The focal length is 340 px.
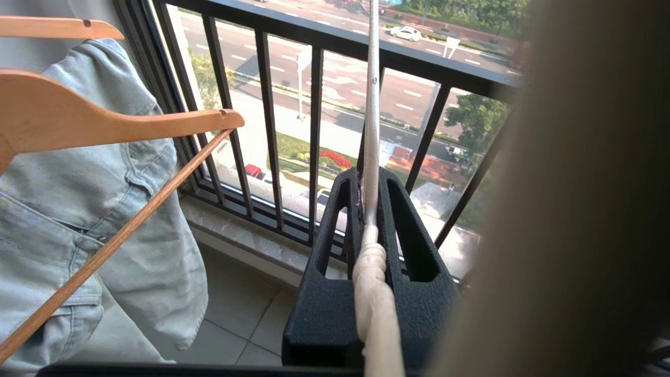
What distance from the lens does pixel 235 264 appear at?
3.885 feet

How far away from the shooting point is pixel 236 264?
3.885 ft

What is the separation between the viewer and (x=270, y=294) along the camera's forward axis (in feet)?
3.761

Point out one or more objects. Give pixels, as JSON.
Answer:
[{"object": "cream wire hanger", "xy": [372, 105]}]
